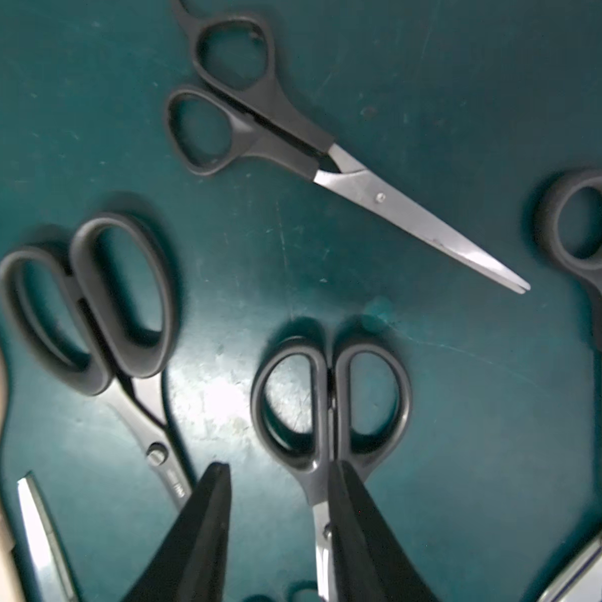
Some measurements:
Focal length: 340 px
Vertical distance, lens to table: 139 millimeters
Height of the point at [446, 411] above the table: 0 millimeters
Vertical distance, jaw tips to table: 57 millimeters
